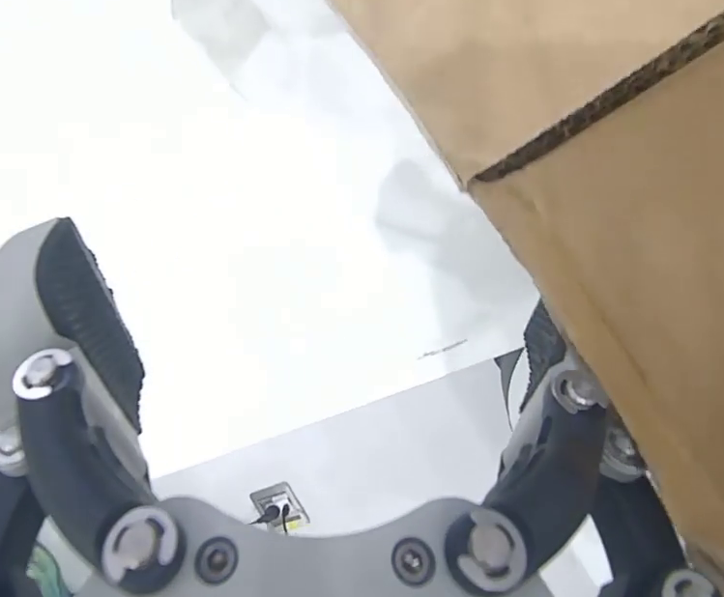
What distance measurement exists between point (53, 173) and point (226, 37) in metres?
0.185

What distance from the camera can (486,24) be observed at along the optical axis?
12.5 centimetres

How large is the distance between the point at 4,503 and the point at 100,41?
0.338 metres

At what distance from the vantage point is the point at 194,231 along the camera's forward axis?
0.332 meters

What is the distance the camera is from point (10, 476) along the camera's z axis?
0.084m

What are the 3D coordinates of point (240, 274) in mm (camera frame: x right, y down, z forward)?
(-89, -17, 336)

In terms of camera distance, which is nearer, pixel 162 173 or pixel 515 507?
pixel 515 507

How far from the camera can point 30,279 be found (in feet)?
0.283

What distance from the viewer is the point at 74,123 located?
32.3 centimetres

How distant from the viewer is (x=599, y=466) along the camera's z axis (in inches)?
3.32

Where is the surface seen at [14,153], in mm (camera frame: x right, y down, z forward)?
(-288, -118, 341)

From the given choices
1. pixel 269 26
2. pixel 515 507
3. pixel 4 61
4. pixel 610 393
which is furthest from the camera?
pixel 4 61

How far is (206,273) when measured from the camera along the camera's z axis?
1.118 feet

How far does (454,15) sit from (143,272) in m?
0.307

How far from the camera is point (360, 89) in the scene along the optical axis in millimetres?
279

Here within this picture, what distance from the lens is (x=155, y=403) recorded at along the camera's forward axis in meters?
0.386

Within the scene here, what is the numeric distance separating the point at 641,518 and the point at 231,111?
0.301 m

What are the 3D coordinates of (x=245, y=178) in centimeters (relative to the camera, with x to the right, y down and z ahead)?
(-8.2, -8.4, 31.2)

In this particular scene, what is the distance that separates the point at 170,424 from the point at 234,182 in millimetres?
214

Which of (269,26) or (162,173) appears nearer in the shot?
(269,26)

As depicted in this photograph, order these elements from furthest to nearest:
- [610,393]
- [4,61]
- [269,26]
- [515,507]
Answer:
1. [4,61]
2. [269,26]
3. [610,393]
4. [515,507]

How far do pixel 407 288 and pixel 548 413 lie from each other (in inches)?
8.92

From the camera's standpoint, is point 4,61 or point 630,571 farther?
point 4,61
